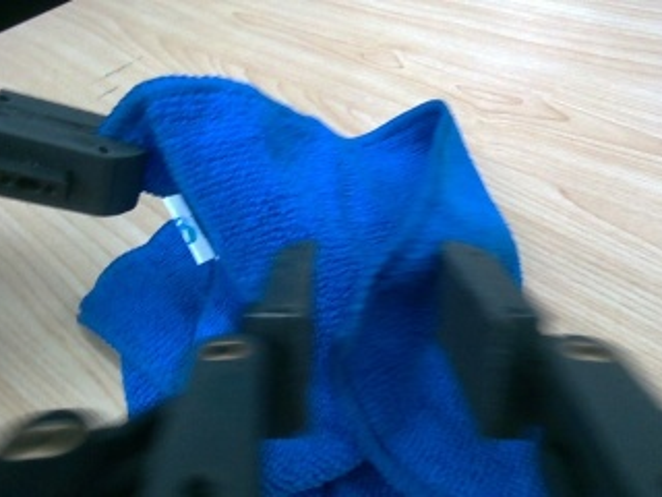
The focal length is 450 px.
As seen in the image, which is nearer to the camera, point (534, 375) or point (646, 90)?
point (534, 375)

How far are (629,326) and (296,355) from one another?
13.4 cm

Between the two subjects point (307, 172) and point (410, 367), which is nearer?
point (410, 367)

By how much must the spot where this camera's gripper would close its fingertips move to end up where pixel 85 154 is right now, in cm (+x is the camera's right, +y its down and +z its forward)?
(-7.7, -3.2, 0.9)

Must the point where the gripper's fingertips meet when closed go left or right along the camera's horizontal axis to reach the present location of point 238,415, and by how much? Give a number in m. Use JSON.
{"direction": "left", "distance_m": 0.022}

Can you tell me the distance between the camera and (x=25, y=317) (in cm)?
18.3

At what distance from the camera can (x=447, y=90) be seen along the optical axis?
0.248 meters

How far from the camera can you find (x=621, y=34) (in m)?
0.265

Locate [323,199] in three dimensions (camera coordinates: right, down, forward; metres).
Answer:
(-0.002, -0.013, 0.121)

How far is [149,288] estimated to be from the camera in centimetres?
17.2

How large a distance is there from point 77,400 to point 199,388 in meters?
0.127

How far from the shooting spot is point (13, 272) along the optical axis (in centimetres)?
20.0

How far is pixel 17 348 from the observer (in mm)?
174

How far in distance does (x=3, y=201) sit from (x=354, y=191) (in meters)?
0.203

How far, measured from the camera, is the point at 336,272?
0.105 metres

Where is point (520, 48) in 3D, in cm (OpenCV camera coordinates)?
(11.4, -12.0, 26.7)

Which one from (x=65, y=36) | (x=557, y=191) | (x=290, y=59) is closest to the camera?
(x=557, y=191)

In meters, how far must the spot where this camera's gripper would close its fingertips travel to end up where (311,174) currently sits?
0.035

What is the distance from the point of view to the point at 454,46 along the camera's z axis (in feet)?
0.907

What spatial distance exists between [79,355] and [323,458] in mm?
117

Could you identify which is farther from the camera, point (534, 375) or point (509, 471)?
point (509, 471)

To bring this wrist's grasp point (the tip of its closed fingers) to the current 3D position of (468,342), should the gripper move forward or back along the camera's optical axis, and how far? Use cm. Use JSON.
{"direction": "back", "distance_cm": 3.3}

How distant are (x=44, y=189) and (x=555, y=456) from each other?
0.134 meters

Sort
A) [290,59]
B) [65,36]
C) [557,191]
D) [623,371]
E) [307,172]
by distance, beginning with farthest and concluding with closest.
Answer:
[65,36]
[290,59]
[557,191]
[307,172]
[623,371]

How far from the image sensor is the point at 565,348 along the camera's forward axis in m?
0.066

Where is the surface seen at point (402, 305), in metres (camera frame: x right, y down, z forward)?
(0.016, 0.013, 0.100)

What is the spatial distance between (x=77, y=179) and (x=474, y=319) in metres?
0.111
